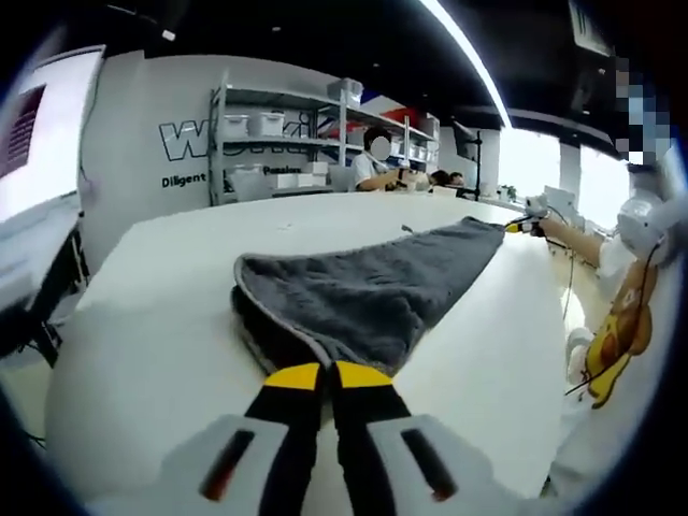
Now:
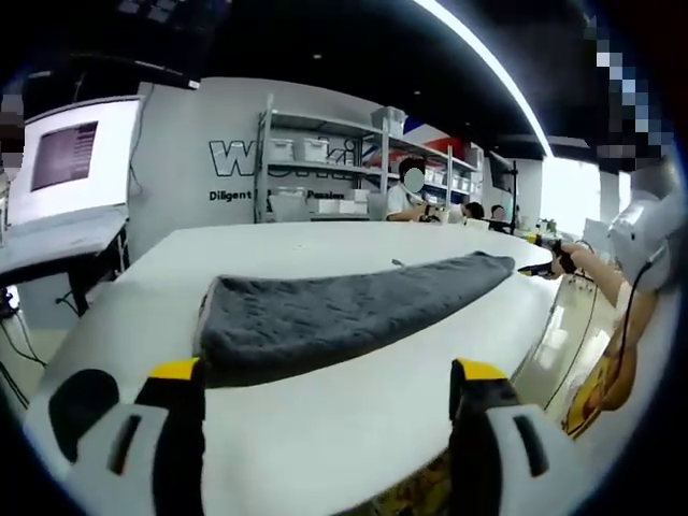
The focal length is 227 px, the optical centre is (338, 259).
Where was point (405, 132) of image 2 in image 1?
[362, 103]
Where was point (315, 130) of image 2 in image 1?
[268, 105]
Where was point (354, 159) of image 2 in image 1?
[309, 132]
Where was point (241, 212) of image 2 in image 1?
[196, 196]
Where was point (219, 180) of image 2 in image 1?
[171, 164]
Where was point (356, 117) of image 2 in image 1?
[312, 90]
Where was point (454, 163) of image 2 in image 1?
[411, 133]
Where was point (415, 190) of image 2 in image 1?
[382, 159]
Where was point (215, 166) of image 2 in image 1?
[166, 150]
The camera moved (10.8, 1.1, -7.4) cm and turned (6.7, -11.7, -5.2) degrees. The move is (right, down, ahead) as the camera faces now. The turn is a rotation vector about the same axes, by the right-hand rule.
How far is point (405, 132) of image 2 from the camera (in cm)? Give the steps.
Same point in image 1: (362, 103)
Lens distortion: too large to triangulate
Estimated depth ≈ 339.5 cm
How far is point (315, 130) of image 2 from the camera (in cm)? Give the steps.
Same point in image 1: (268, 105)
Lens distortion: too large to triangulate
Estimated depth ≈ 257.3 cm
